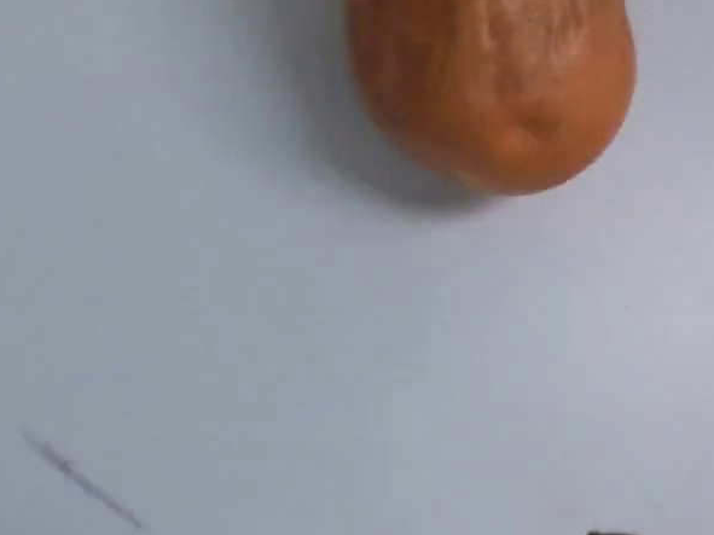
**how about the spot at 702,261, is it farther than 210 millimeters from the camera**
yes

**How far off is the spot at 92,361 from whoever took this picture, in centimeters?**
28.7

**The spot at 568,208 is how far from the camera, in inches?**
12.3

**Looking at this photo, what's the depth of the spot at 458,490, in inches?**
11.7

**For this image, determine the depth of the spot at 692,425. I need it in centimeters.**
30.9

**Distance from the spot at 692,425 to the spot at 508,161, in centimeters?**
9.9

